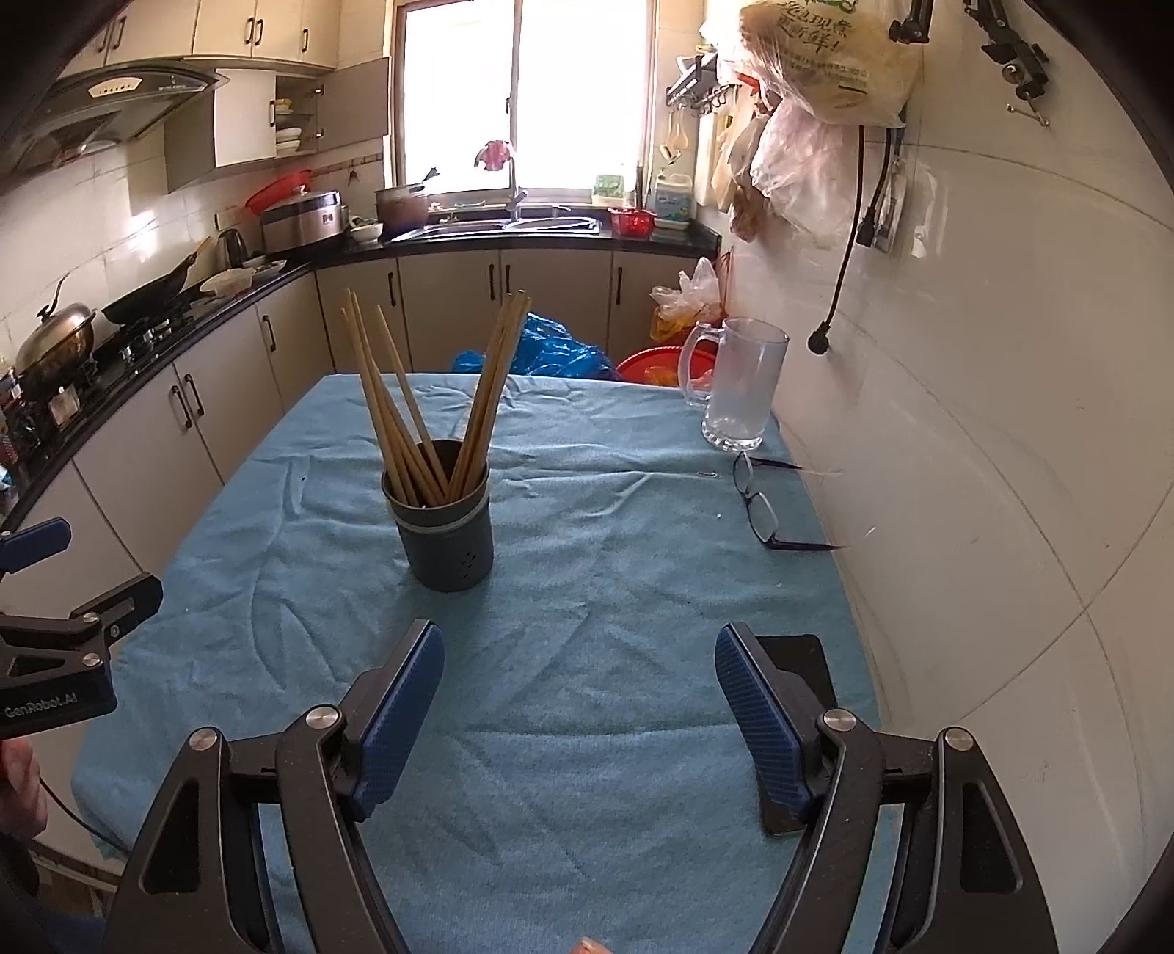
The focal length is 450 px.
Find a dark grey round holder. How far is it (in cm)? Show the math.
Location: (446, 541)
Opposite edges: (399, 534), (490, 524)
Size in the image = sqrt((490 - 399)^2 + (534 - 524)^2) = 92 px
Physical size: about 7.0 cm
Distance from the camera = focal length * physical size / size in the image = 450 * 7.0 / 92 = 34.2 cm
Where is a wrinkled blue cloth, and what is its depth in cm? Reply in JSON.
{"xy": [577, 789], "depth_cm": 24.8}
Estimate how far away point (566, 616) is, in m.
0.350
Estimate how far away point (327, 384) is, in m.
0.619
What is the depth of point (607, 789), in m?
0.248
